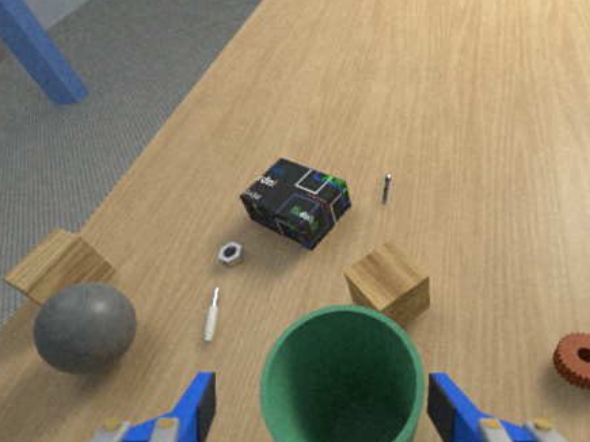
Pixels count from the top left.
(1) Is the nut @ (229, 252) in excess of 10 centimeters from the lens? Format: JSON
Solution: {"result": true}
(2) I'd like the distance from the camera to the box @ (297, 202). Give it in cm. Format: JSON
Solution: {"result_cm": 32.6}
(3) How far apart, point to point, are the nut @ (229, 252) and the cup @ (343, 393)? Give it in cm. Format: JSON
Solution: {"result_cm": 16.8}
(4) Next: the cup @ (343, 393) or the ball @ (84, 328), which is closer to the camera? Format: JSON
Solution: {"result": "cup"}
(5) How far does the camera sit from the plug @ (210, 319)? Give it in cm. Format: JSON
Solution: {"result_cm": 30.2}
